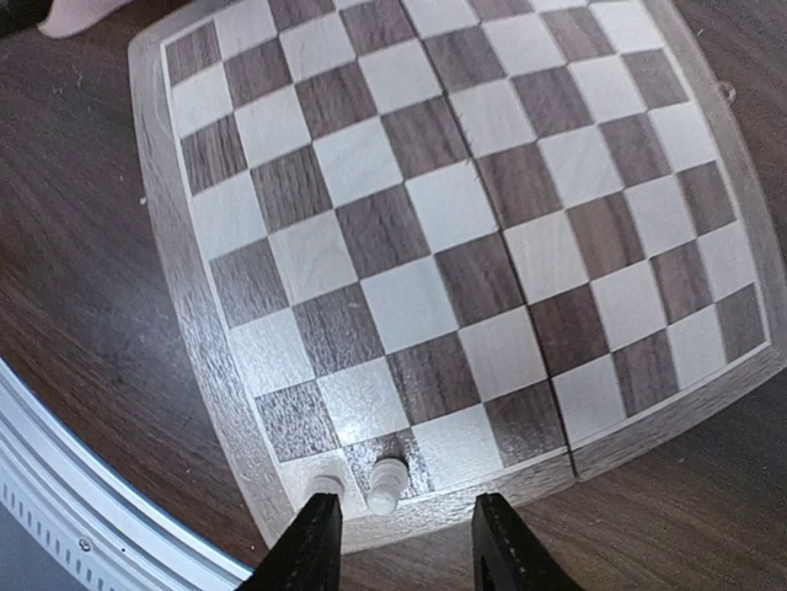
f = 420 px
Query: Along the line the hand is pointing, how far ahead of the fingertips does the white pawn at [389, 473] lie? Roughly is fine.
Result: 0.05 m
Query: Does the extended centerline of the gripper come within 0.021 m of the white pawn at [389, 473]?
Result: no
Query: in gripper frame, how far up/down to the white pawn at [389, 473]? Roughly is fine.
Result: 0.04 m down
